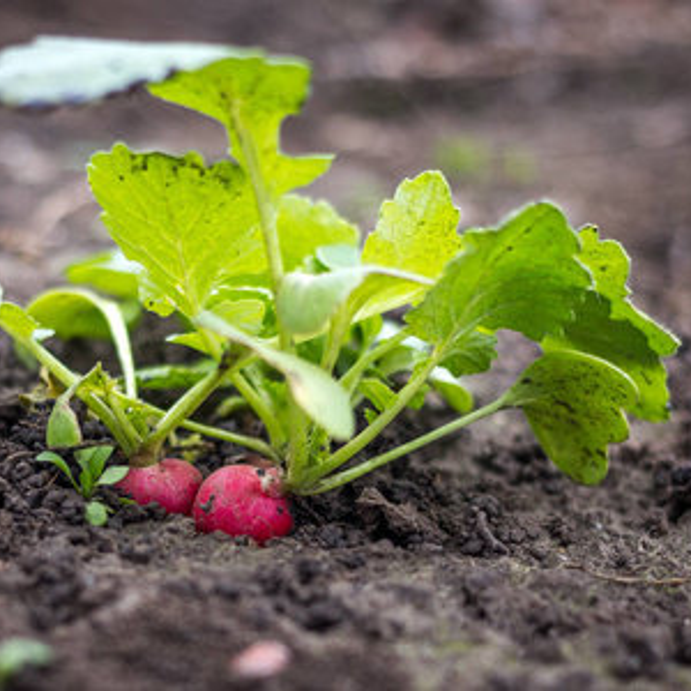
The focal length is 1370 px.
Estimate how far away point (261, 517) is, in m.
0.395
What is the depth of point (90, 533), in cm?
38.5
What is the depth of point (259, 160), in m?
0.380
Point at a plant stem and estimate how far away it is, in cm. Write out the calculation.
Location: (272, 268)
Opposite edges: (236, 102), (305, 461)
Size in the image = sqrt((305 - 236)**2 + (461 - 102)**2) = 366 px
Real size ~ 10.2 cm
Distance from the camera = focal length * real size / size in the image = 1370 * 10.2 / 366 = 38.2 cm
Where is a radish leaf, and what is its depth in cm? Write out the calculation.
Location: (503, 289)
Opposite edges: (434, 344), (574, 233)
Size in the image = sqrt((574 - 434)**2 + (344 - 233)**2) = 179 px
Real size ~ 5.0 cm
Distance from the camera = focal length * real size / size in the image = 1370 * 5.0 / 179 = 38.3 cm
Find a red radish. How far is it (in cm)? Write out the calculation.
Location: (243, 503)
Opposite edges: (196, 498), (291, 510)
Size in the image = sqrt((291 - 196)**2 + (510 - 498)**2) = 96 px
Real size ~ 2.8 cm
Distance from the camera = focal length * real size / size in the image = 1370 * 2.8 / 96 = 40.0 cm
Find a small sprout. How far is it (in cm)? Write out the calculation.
Location: (90, 477)
Opposite edges: (77, 450), (107, 521)
Size in the image = sqrt((107 - 77)**2 + (521 - 450)**2) = 77 px
Real size ~ 2.3 cm
Distance from the camera = focal length * real size / size in the image = 1370 * 2.3 / 77 = 40.9 cm
